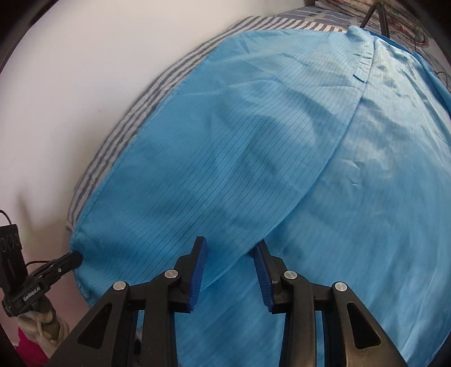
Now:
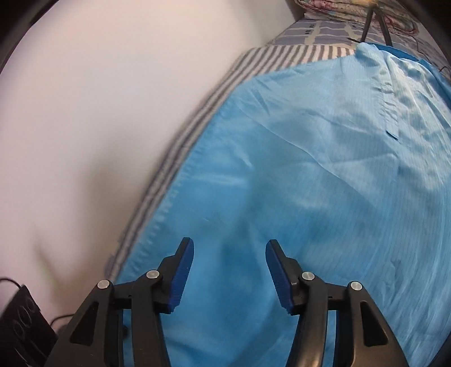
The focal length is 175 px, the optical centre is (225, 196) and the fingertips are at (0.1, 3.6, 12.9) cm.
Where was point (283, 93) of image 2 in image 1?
[267, 44]
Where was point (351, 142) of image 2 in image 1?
[317, 76]
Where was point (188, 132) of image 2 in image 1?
[178, 66]
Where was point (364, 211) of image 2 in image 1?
[322, 116]
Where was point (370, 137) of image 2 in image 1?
[337, 75]
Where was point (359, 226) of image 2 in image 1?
[317, 125]
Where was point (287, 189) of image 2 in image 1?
[250, 94]
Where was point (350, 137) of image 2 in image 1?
[317, 73]
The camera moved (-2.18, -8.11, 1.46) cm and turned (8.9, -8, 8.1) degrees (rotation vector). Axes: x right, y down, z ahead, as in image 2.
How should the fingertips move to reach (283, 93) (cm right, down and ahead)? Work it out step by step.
In image 1: (267, 44)
Lens distortion: too large to triangulate
Depth by eye ~ 23.3 cm
Right of the camera ~ 9.3 cm
Down from the camera ~ -16.5 cm
From the fingertips = (right, down, depth) - fingertips = (9.3, -16.5, 23.3) - (0.1, 3.6, 12.9) = (9.2, -20.1, 10.4) cm
Between the fingers? no
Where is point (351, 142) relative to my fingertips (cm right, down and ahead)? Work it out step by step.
In image 1: (317, 76)
Lens distortion: too large to triangulate
Depth by eye ~ 14.6 cm
Right of the camera ~ 13.5 cm
Down from the camera ~ -5.8 cm
From the fingertips = (right, down, depth) - fingertips = (13.5, -5.8, 14.6) - (0.1, 3.6, 12.9) = (13.4, -9.4, 1.7) cm
Between the fingers? no
